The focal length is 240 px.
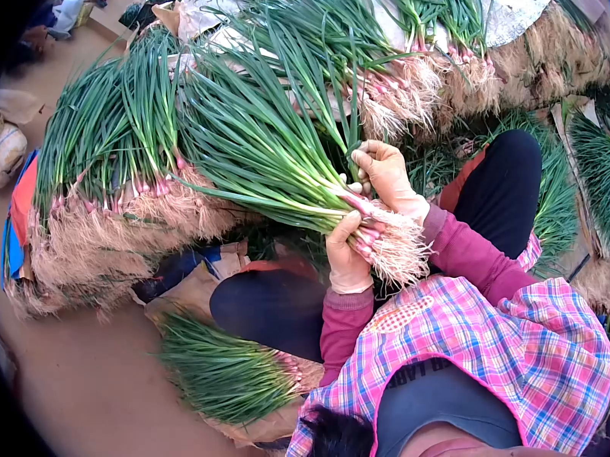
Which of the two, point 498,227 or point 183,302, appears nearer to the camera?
point 498,227

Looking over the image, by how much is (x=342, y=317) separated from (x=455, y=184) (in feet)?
1.337

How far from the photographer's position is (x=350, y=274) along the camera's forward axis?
347 mm

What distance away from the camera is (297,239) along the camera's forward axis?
2.459 ft

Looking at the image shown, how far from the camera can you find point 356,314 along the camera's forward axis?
1.140ft

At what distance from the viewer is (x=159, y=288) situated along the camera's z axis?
2.425 feet

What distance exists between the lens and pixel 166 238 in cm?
53.8

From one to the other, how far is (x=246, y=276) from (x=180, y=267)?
389 millimetres

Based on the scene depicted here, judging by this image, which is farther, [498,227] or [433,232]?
[498,227]

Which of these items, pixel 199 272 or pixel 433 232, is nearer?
pixel 433 232

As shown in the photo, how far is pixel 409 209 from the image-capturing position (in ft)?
1.059

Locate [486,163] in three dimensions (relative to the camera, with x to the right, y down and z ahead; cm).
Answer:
(37.4, -13.5, 36.6)

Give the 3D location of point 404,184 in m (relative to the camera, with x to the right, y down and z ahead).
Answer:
(0.151, -0.067, 0.331)

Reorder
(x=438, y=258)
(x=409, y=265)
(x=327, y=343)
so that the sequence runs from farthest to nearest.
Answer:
1. (x=327, y=343)
2. (x=438, y=258)
3. (x=409, y=265)

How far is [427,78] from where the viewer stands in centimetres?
33.9

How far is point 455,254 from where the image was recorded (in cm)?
31.0

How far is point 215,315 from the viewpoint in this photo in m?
0.392

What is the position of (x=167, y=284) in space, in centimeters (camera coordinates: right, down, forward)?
(-50.8, 20.4, 73.4)

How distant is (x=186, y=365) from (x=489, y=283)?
882 millimetres

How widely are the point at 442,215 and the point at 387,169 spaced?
0.367 ft

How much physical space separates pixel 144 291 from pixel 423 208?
960 mm

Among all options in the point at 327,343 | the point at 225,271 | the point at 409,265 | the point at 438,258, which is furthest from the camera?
the point at 225,271

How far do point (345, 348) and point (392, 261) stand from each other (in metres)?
0.182
